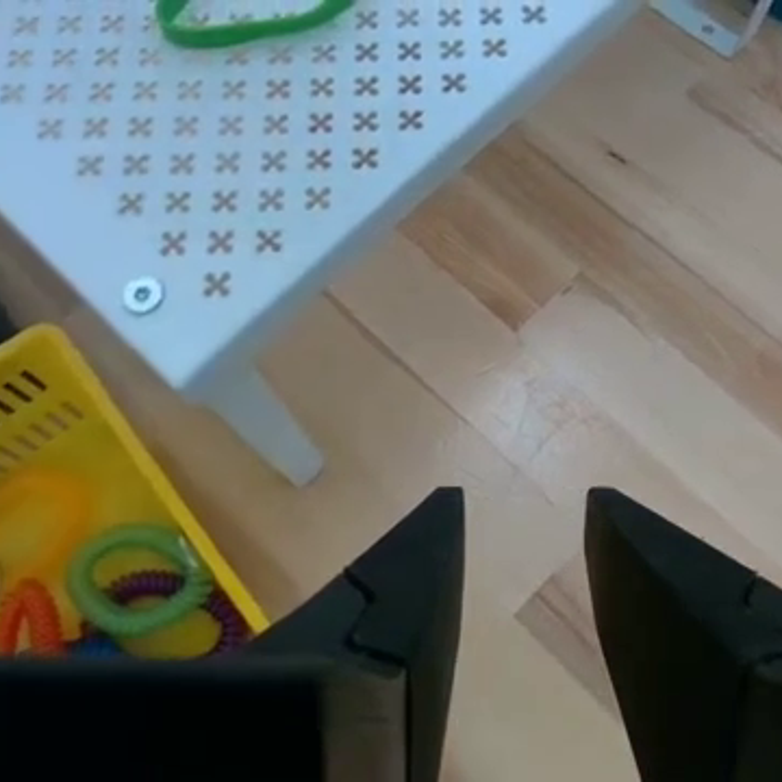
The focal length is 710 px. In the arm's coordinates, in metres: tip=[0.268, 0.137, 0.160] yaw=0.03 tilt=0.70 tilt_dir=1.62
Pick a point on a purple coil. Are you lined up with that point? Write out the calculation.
Purple coil: pixel (150, 583)
Spot straight below the gripper: (492, 592)
Error right in the image ≈ -0.130 m
Error up in the image ≈ 0.002 m
Image right, in the arm's axes = (cos(yaw), sin(yaw)) = (cos(0.03), sin(0.03)) = (1.000, 0.030)
Image up, in the arm's axes = (-sin(yaw), cos(yaw)) = (-0.030, 1.000)
Move = error right · image right + error up · image up = -0.130 · (1.000, 0.030) + 0.002 · (-0.030, 1.000) = (-0.130, -0.002) m
Target = tip + move = (0.268, 0.137) + (-0.130, -0.002) = (0.138, 0.135) m
Length of the move = √((-0.130)² + (-0.002)²) = 0.130 m
Lined up (within 0.02 m)? 0.130 ≥ 0.02, so no
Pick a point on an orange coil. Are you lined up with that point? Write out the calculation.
Orange coil: pixel (27, 607)
Spot straight below the gripper: (492, 592)
Error right in the image ≈ -0.165 m
Error up in the image ≈ -0.009 m
Image right, in the arm's axes = (cos(yaw), sin(yaw)) = (cos(0.03), sin(0.03)) = (1.000, 0.030)
Image up, in the arm's axes = (-sin(yaw), cos(yaw)) = (-0.030, 1.000)
Move = error right · image right + error up · image up = -0.165 · (1.000, 0.030) + (-0.009) · (-0.030, 1.000) = (-0.165, -0.014) m
Target = tip + move = (0.268, 0.137) + (-0.165, -0.014) = (0.103, 0.123) m
Length of the move = √((-0.165)² + (-0.014)²) = 0.166 m
Lined up (within 0.02 m)? 0.166 ≥ 0.02, so no
